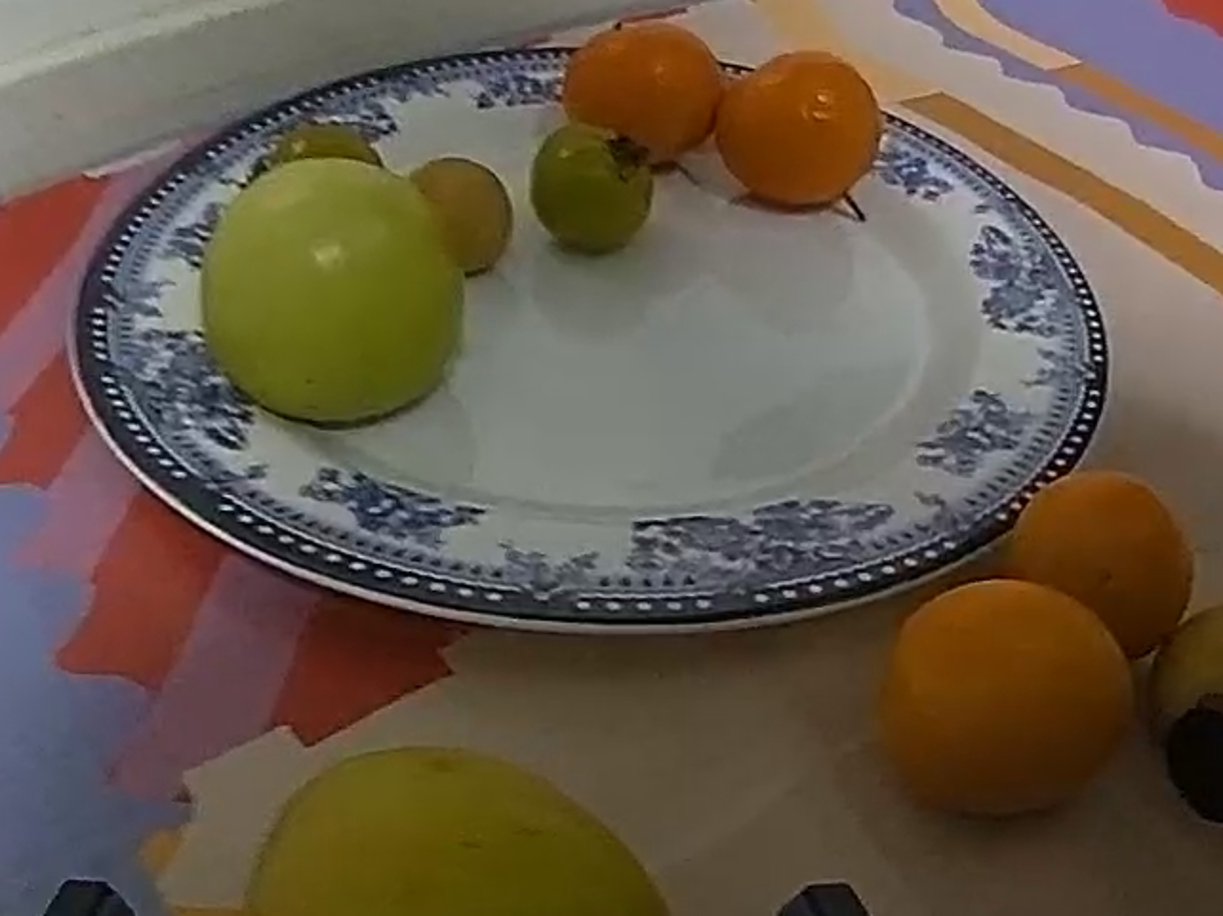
<question>Does the blue-patterned plate located at [846, 372] come after or before the image centre in a right-to-left scan?</question>
<answer>Before</answer>
<question>Suppose the photo fades out column by column, beginning on the right. Is the green apple located at [330, 288] gone before the middle of the picture?</question>
<answer>No</answer>
